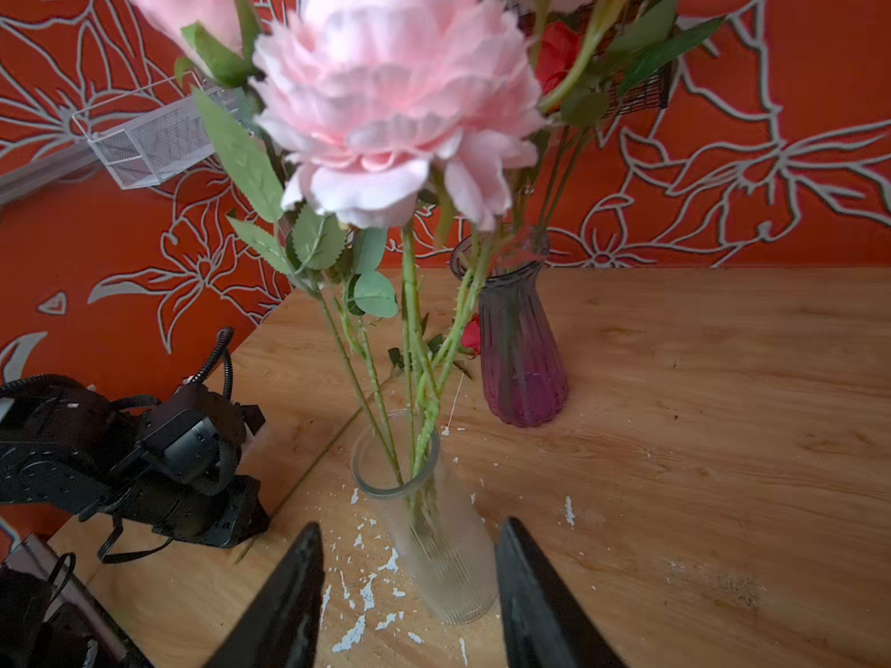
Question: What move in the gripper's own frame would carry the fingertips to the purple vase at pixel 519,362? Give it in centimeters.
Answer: Right: 12.5 cm, down: 15.0 cm, forward: 30.4 cm.

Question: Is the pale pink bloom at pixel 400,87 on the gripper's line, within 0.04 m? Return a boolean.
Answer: False

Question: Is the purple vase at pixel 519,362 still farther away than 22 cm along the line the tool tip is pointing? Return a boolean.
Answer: True

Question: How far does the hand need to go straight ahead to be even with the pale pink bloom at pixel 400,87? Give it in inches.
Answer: 1.2 in.

